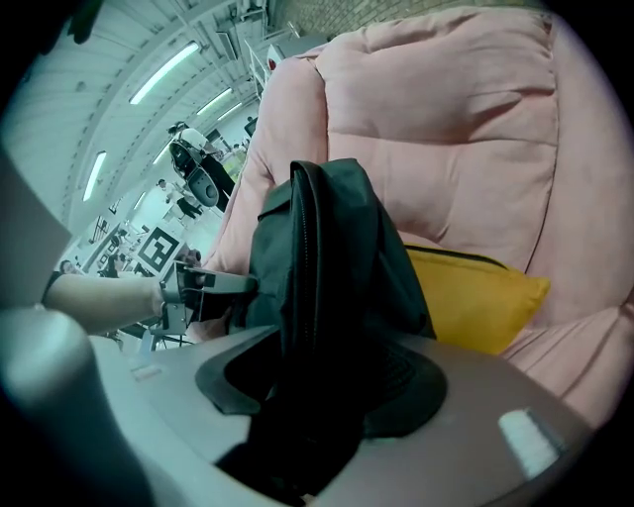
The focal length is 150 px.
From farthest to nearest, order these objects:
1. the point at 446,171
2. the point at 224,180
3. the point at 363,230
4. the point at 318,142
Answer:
1. the point at 224,180
2. the point at 318,142
3. the point at 446,171
4. the point at 363,230

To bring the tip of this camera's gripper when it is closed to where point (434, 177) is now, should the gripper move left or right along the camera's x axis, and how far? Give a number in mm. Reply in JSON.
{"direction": "right", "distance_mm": 164}

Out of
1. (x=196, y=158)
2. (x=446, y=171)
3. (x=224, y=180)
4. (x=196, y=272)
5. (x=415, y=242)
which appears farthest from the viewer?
(x=224, y=180)

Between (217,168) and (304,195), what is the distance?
6.451 feet

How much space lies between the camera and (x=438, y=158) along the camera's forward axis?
0.15 metres

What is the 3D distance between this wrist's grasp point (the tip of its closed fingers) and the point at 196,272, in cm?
18.9

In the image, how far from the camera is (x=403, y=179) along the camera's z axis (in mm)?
189

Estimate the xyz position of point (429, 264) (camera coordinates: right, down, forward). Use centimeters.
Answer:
(10.4, 1.0, 11.9)

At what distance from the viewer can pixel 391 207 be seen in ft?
0.72

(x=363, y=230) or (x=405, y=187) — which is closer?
(x=363, y=230)

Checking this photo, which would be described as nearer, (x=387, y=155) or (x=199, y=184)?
(x=387, y=155)

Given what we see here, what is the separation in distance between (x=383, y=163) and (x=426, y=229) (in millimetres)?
120

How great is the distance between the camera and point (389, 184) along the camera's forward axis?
20.6 cm

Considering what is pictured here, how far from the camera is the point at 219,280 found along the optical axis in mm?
204

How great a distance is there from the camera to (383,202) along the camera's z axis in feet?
0.74

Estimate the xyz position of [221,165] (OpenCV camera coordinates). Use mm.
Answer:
(-1123, -1040, 1438)

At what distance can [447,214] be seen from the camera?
0.16 m

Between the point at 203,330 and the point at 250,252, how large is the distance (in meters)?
0.19

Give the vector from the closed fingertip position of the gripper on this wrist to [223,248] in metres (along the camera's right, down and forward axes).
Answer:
(-0.188, -0.066, 0.176)

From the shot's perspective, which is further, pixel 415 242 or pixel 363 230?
pixel 415 242

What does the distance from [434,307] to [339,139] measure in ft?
0.95

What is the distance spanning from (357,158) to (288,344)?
0.898 ft

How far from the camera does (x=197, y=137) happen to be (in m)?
1.11

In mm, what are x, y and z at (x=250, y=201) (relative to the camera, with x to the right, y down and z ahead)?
(-136, -107, 280)

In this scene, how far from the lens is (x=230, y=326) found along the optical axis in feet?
0.81

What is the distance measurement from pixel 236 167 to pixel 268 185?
2230mm
